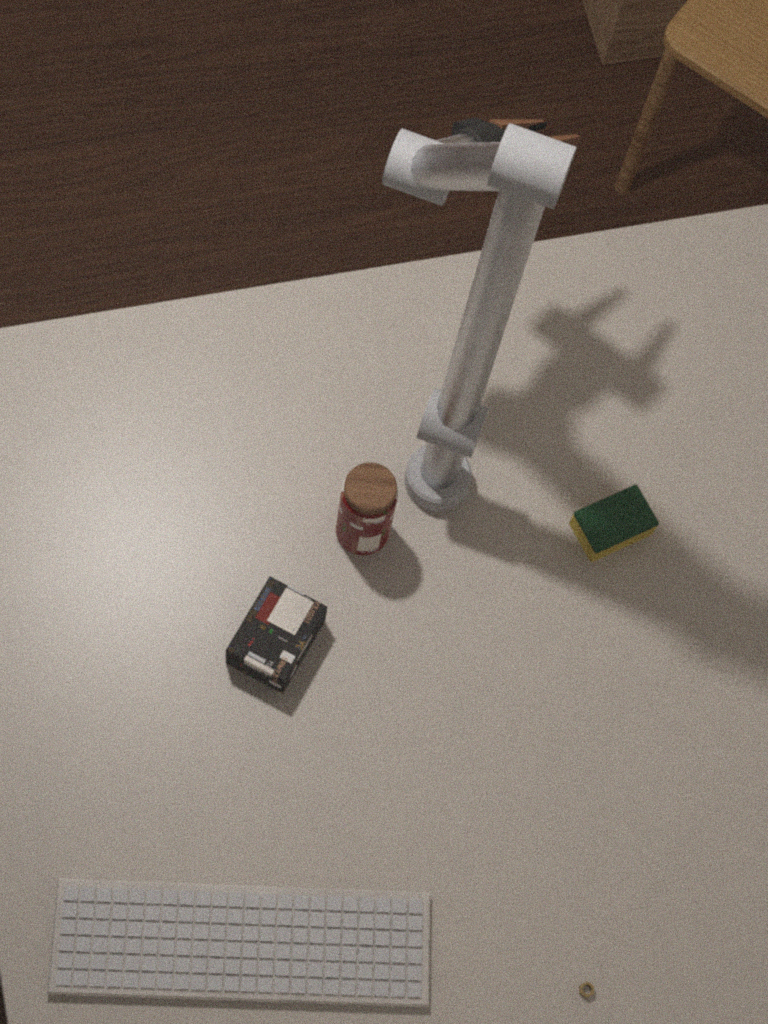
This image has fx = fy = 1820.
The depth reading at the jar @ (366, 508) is 7.1ft.
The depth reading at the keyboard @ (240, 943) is 6.9ft.
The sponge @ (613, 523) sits 7.5ft from the camera.
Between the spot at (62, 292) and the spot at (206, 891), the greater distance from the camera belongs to the spot at (62, 292).
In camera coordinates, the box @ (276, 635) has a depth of 7.2ft.
